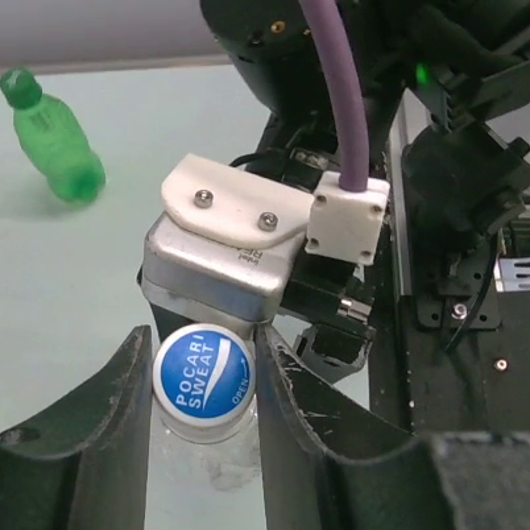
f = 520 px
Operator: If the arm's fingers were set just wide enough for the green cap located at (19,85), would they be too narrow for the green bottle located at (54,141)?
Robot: yes
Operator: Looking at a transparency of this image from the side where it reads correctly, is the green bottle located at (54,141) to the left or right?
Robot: left
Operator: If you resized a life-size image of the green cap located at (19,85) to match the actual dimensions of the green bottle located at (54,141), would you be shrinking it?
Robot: no
